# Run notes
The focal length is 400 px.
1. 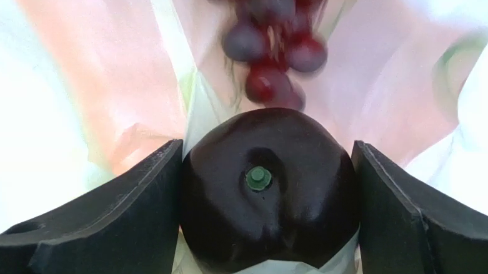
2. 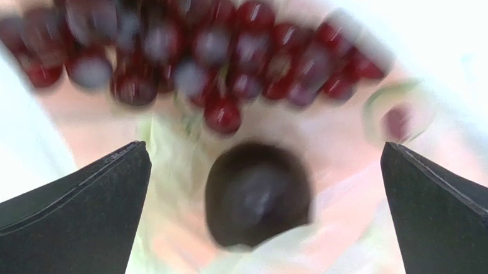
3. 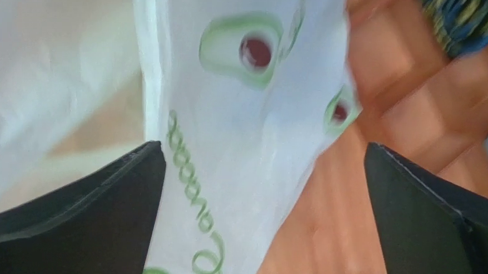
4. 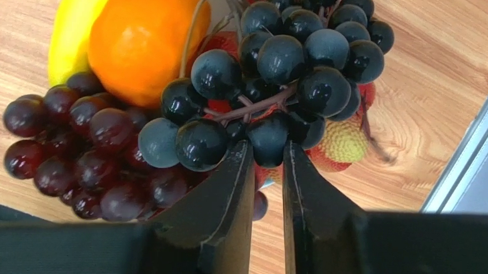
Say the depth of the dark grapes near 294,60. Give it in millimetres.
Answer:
142 mm.
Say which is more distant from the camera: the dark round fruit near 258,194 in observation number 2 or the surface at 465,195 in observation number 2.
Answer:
The dark round fruit near 258,194 in observation number 2.
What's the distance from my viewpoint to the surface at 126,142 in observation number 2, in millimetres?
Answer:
266 mm.
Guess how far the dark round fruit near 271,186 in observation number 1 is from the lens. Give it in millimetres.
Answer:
119 mm.
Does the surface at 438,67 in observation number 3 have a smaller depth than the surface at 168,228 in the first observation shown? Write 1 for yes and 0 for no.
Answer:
0
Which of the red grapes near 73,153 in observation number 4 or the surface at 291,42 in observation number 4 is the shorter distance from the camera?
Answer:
The surface at 291,42 in observation number 4.
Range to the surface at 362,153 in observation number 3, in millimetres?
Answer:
404 mm.
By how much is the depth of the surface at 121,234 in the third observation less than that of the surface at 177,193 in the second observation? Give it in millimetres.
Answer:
170 mm.
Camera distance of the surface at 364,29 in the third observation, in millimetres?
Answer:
379 mm.
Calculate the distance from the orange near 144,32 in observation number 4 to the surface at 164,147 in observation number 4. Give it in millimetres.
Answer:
83 mm.
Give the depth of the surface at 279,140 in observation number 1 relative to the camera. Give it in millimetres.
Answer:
123 mm.
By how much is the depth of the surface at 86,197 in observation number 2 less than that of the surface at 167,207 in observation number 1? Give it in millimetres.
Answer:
24 mm.
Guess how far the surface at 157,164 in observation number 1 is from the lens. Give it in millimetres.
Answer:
121 mm.
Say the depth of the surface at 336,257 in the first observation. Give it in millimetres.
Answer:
123 mm.
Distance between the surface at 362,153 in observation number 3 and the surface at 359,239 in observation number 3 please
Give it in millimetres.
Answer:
90 mm.
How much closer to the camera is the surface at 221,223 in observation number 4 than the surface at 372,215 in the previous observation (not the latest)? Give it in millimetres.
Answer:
341 mm.
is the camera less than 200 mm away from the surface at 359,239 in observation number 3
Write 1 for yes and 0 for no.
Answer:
0
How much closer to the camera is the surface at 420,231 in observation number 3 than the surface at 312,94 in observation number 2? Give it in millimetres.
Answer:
139 mm.
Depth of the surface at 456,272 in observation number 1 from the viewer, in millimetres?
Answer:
62 mm.
